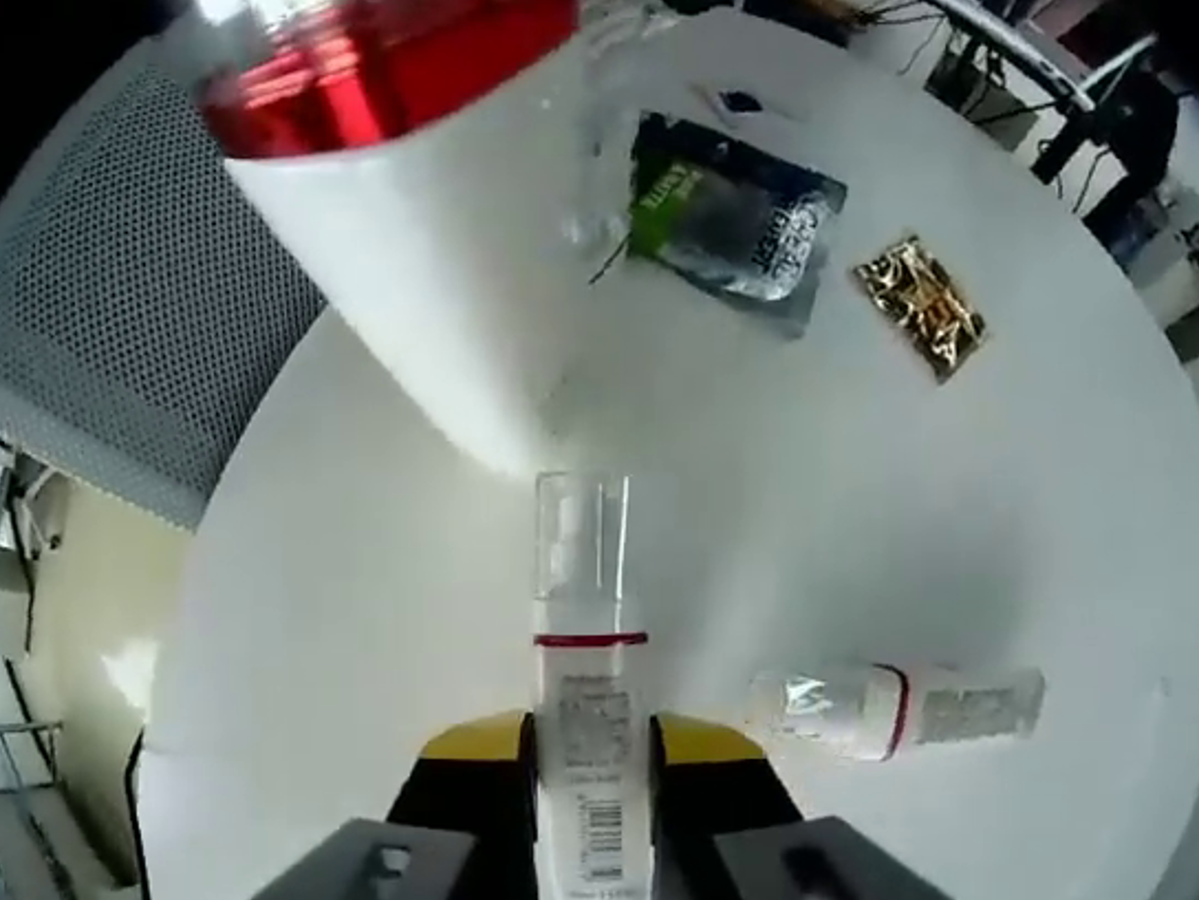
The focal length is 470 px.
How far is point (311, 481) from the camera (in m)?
0.141
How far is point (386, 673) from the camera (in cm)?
13.0
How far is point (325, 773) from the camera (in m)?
0.122
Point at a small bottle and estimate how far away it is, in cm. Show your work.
Location: (591, 711)
Opposite edges: (536, 690), (638, 690)
Size in the image = 638 − 536 = 102 px
Physical size ≈ 2.3 cm
Distance from the camera = focal length × physical size ÷ size in the image = 470 × 2.3 ÷ 102 = 10.6 cm
